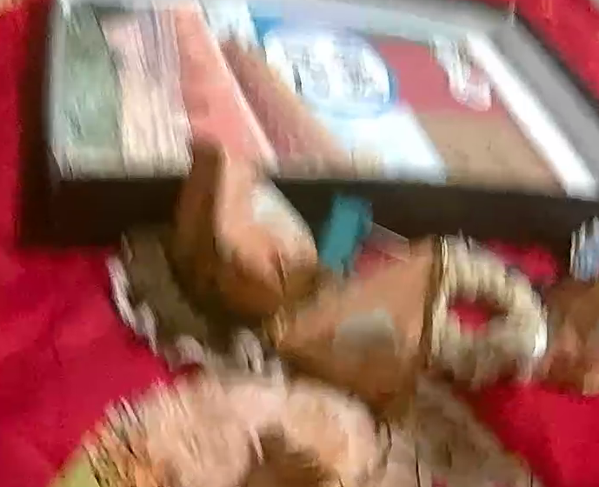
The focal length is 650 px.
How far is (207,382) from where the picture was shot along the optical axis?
0.640 ft

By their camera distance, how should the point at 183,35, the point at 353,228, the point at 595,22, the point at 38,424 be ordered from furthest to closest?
the point at 595,22 → the point at 183,35 → the point at 353,228 → the point at 38,424

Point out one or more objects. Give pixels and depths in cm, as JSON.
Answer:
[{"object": "box", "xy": [106, 214], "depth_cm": 21.6}, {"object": "cream scrunchie", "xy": [489, 325], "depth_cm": 25.4}]

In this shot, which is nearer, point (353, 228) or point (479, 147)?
point (353, 228)

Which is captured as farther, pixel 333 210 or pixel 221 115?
pixel 221 115

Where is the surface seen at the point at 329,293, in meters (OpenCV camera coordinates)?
(0.010, 0.016, 0.212)

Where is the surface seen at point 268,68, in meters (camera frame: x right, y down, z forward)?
(-0.016, -0.094, 0.339)

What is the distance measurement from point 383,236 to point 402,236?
0.012 metres

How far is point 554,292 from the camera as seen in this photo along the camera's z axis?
26.8 centimetres

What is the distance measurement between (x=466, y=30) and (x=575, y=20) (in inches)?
8.89

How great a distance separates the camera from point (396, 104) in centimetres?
35.2

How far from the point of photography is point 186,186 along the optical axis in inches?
8.34

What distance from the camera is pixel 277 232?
0.201m

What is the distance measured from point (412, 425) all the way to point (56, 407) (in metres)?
0.116

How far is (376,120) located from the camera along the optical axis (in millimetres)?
335

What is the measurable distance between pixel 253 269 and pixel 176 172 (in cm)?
4.6

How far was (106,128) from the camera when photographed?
27.2 centimetres

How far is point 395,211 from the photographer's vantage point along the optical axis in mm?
255
